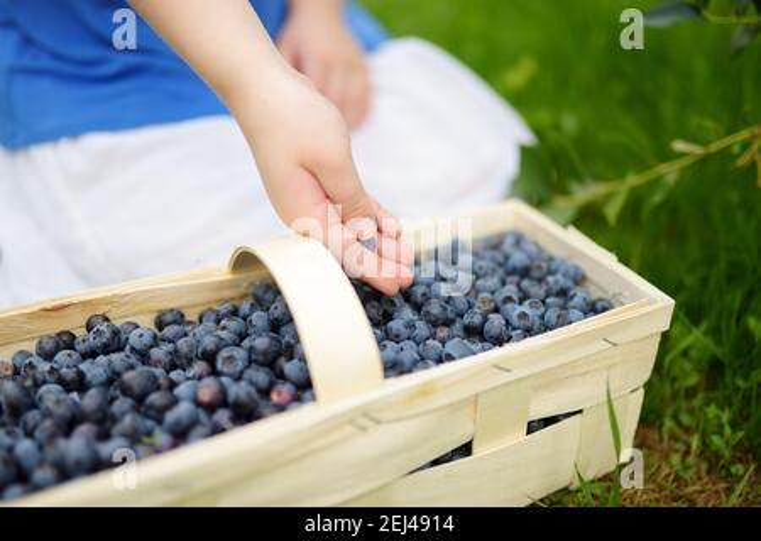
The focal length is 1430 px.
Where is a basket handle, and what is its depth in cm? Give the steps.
Pixel: (320, 313)
Opposite edges: (276, 239), (366, 389)
Size in the image = sqrt((366 - 276)**2 + (389 - 239)**2) = 175 px
Actual size ~ 8.5 cm
Distance from the camera = focal length * actual size / size in the image = 1430 * 8.5 / 175 = 69.5 cm
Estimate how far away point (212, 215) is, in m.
0.958
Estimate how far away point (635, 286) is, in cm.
79.9
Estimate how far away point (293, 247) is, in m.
0.723
